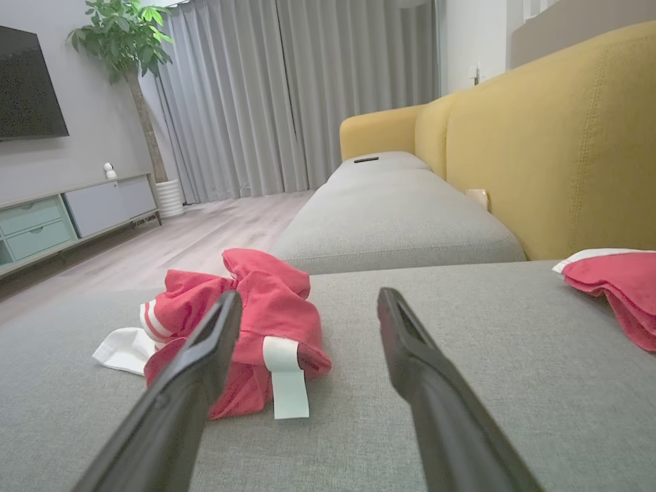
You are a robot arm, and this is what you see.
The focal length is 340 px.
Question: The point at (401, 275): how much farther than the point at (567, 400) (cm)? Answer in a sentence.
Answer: The depth of the point at (401, 275) minus the depth of the point at (567, 400) comes out to 23.8cm.

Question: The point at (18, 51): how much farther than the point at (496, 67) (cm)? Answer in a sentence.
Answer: The depth of the point at (18, 51) minus the depth of the point at (496, 67) comes out to 31.6cm.

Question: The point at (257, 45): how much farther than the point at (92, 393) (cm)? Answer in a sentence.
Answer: The depth of the point at (257, 45) minus the depth of the point at (92, 393) comes out to 329.7cm.

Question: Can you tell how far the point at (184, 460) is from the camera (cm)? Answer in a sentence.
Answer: The z-distance from the camera to the point at (184, 460) is 6.2cm.

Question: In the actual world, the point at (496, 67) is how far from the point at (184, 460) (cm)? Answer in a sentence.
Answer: Measured point to point, the point at (496, 67) and the point at (184, 460) are 218.5cm apart.

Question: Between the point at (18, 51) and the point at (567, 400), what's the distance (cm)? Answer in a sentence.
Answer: distance from the point at (18, 51) to the point at (567, 400) is roughly 327.4cm

